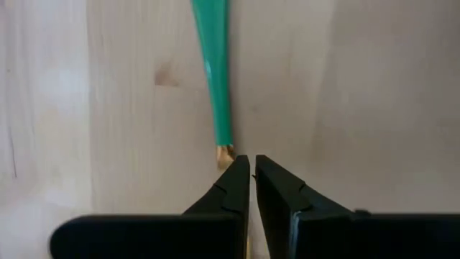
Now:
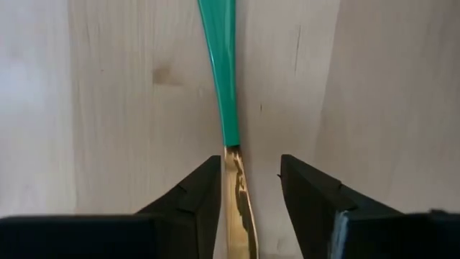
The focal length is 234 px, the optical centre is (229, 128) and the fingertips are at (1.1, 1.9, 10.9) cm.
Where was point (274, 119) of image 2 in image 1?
[267, 119]
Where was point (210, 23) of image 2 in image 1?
[207, 30]
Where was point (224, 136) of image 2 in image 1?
[217, 136]
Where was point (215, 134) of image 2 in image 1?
[209, 134]
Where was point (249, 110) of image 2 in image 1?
[242, 111]
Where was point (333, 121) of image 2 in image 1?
[329, 123]
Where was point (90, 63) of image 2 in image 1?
[104, 66]
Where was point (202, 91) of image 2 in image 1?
[198, 92]
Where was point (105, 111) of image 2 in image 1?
[115, 110]
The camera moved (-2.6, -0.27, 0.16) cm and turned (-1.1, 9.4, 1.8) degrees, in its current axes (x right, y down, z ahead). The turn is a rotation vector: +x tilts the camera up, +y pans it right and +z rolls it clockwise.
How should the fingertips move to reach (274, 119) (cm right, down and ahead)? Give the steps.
Match in image 1: (267, 119)
Lens distortion: small
With the camera's turn undone = (267, 119) rotated by (1.1, -9.4, -1.8) degrees = (228, 114)
Disparity in x = 228 - 274 = -46 px
Pixels from centre = 228 - 229 = -1 px
Depth = (focal length · move right - pixels from centre · move ahead) / disparity = (234 · (-2.6) - (-1) · 0.16) / (-46) = (-608.4 - (-0.16)) / (-46) = -608.24 / (-46) = 13.2 cm
Right of the camera = (x - centre x) · depth / focal length = (274 - 229) · 13.2 / 234 = 2.5 cm
Down from the camera = (y - centre y) · depth / focal length = (119 - 128) · 13.2 / 234 = -0.5 cm
Offset = (right, down, depth) - fingertips = (2.5, -0.5, 13.2) - (1.1, 1.9, 10.9) = (1.4, -2.4, 2.3) cm
If I closed now, would that point be between the fingertips? no
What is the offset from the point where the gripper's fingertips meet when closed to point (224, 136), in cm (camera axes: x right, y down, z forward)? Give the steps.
Match in image 1: (217, 136)
Lens distortion: small
With the camera's turn undone = (217, 136) rotated by (1.1, -9.4, -1.8) degrees = (178, 133)
Disparity in x = 178 - 224 = -46 px
Pixels from centre = 178 - 229 = -51 px
Depth = (focal length · move right - pixels from centre · move ahead) / disparity = (234 · (-2.6) - (-51) · 0.16) / (-46) = (-608.4 - (-8.16)) / (-46) = -600.24 / (-46) = 13.0 cm
Right of the camera = (x - centre x) · depth / focal length = (224 - 229) · 13.0 / 234 = -0.3 cm
Down from the camera = (y - centre y) · depth / focal length = (136 - 128) · 13.0 / 234 = 0.4 cm
Offset = (right, down, depth) - fingertips = (-0.3, 0.4, 13.0) - (1.1, 1.9, 10.9) = (-1.4, -1.5, 2.1) cm
If I closed now, would that point be between the fingertips? no
